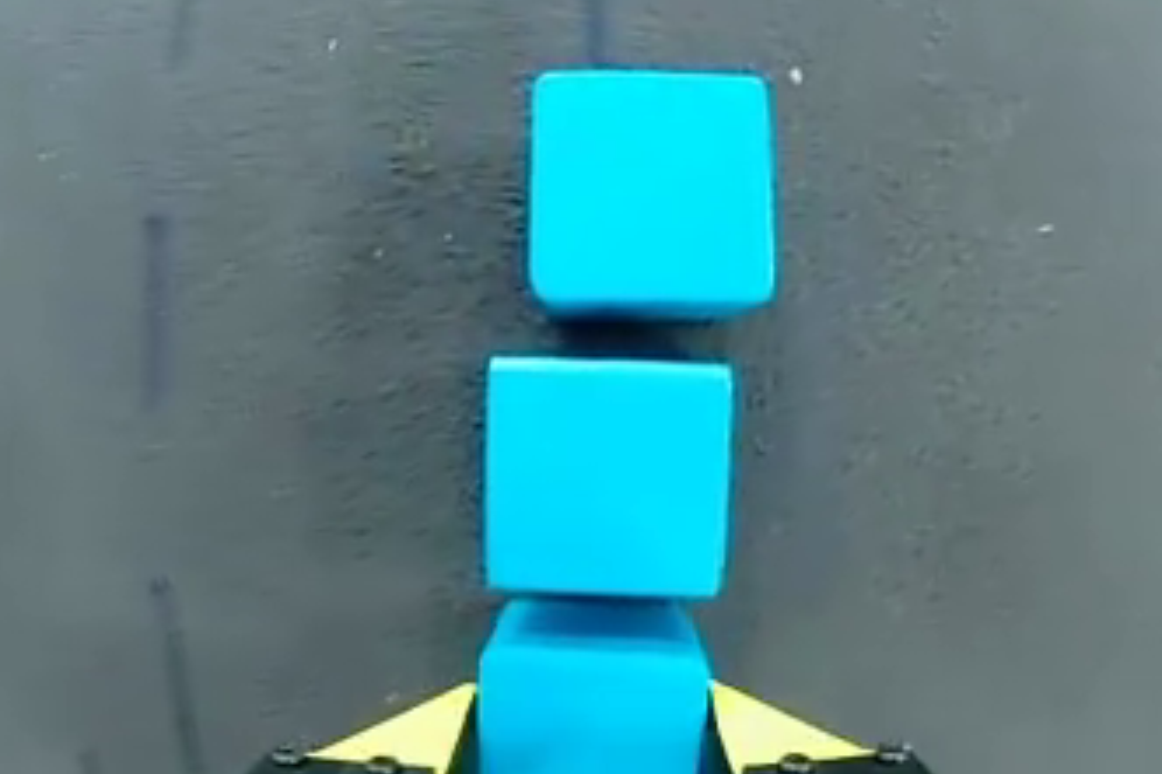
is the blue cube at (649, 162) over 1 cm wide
Yes.

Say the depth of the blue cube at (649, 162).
87 mm.

